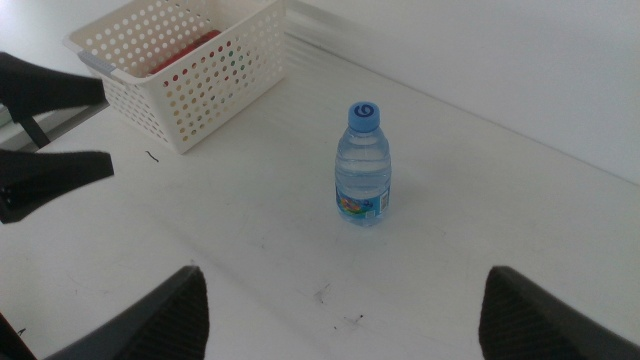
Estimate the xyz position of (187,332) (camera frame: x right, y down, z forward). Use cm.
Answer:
(-2.9, 3.5, 10.5)

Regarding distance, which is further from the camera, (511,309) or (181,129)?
(181,129)

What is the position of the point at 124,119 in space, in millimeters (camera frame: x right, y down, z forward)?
(-283, -95, 680)

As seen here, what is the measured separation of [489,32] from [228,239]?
1.366ft

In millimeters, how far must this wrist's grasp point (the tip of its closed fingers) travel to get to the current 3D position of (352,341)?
364

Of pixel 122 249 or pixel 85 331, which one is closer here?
pixel 85 331

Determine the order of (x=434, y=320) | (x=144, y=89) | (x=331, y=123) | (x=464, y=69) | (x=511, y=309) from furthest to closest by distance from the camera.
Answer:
(x=331, y=123)
(x=464, y=69)
(x=144, y=89)
(x=434, y=320)
(x=511, y=309)

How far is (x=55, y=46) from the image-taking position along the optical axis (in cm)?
84.0

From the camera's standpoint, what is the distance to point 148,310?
0.09m

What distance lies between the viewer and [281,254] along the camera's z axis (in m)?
0.53

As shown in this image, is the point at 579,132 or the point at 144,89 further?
the point at 579,132

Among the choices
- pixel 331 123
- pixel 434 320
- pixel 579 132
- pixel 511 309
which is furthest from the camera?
pixel 331 123

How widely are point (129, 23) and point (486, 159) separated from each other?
55.1 cm

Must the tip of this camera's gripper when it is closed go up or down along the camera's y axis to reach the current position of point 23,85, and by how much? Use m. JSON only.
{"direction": "up", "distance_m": 0.100}

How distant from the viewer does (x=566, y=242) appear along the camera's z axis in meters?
0.53

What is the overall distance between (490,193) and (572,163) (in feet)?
0.43

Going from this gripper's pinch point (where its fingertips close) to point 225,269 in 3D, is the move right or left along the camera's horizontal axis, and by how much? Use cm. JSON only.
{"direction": "left", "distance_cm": 10.8}

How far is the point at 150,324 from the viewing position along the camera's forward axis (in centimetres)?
8.7

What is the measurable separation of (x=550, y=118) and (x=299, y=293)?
15.62 inches

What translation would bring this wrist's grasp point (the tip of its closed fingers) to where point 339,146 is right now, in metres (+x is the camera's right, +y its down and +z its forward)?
(0.021, -0.071, 0.366)

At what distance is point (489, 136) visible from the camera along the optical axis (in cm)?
64.8

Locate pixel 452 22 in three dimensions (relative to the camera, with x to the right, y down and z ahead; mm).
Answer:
(184, -212, 599)

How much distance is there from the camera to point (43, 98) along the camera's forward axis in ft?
1.07

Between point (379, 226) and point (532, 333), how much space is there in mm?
462

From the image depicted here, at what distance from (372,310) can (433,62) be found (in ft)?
1.24

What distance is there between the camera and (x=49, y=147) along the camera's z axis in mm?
666

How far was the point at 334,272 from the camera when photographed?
511mm
